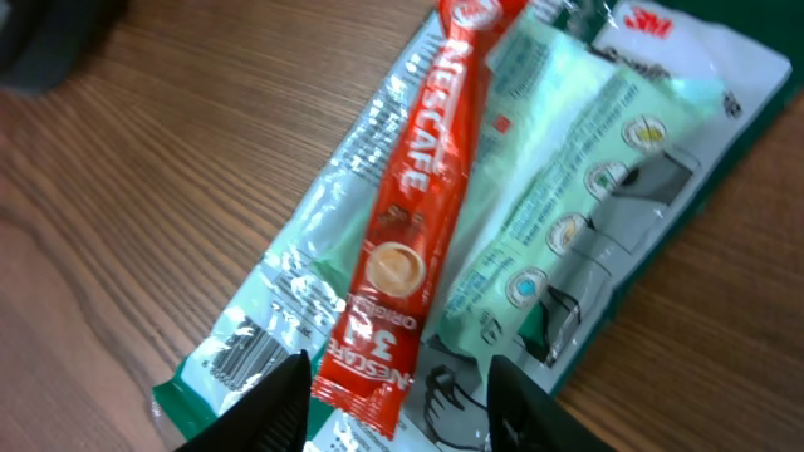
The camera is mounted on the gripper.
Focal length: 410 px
[request] To slide the pale green packet at pixel column 637, row 118 toward the centre of the photo, which side of it should you push on, left or right?
[reply] right
[request] To make the pale green packet at pixel column 637, row 118 bump the red snack packet at pixel column 364, row 381 by a sideways shove, should the shove go leftward or rightward, as the camera sees it?
[reply] leftward
